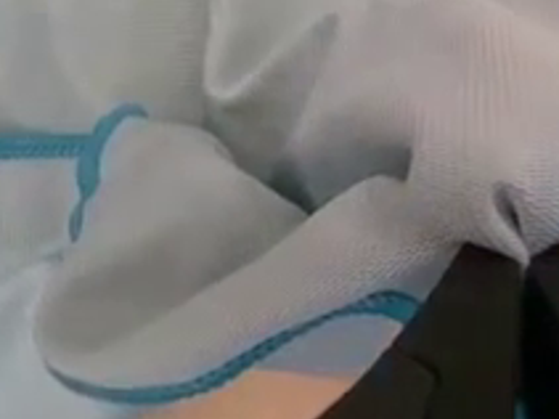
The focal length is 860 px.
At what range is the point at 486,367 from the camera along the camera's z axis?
0.071 m

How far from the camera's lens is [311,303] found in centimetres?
12.9

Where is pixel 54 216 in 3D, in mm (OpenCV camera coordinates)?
(-64, 1, 267)

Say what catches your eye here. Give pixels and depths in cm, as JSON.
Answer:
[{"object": "pale blue towel", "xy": [494, 202], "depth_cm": 10.3}]

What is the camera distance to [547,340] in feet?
0.277

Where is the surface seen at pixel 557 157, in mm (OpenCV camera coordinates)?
(35, -6, 105)

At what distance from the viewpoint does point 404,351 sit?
74 mm

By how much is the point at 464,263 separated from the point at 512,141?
2.1cm

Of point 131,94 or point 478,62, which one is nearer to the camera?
point 478,62

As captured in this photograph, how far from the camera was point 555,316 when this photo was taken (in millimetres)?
81

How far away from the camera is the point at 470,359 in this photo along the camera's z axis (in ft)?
0.237

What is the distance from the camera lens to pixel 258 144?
262 millimetres

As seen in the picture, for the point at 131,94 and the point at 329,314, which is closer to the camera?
the point at 329,314

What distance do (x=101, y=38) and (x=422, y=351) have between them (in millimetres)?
217

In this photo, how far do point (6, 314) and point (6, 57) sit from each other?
2.94 inches

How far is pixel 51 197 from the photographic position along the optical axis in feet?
0.878

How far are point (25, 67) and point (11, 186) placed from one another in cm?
3.5
